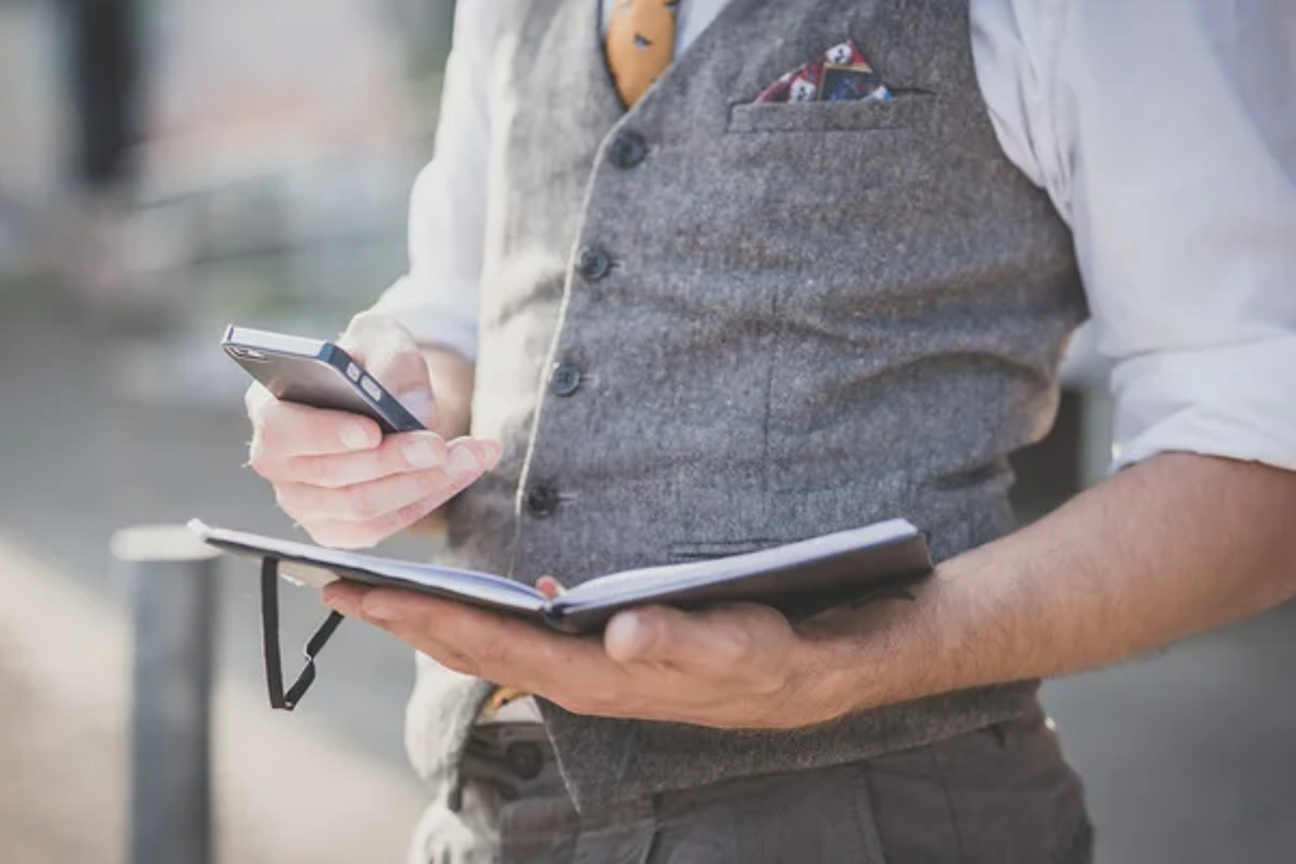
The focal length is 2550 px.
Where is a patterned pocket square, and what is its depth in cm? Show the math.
Location: (830, 78)
Edges: (757, 98), (875, 72)
Apparent size = √((875 - 757)² + (98 - 72)²) = 121 px
Real size ≈ 5.0 cm
Distance from the camera = focal length · real size / apparent size = 2550 · 5.0 / 121 = 105.4 cm
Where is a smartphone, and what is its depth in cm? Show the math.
Location: (316, 376)
Edges: (225, 335), (422, 424)
Apparent size = √((422 - 225)² + (424 - 335)²) = 216 px
Real size ≈ 8.1 cm
Distance from the camera = focal length · real size / apparent size = 2550 · 8.1 / 216 = 95.6 cm
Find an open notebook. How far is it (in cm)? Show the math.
Location: (625, 590)
Edges: (204, 538), (929, 571)
Apparent size = √((929 - 204)² + (571 - 538)²) = 726 px
Real size ≈ 25.1 cm
Distance from the camera = focal length · real size / apparent size = 2550 · 25.1 / 726 = 88.2 cm
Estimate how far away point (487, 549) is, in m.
1.111
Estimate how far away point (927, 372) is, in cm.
105.4
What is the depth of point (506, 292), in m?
1.128
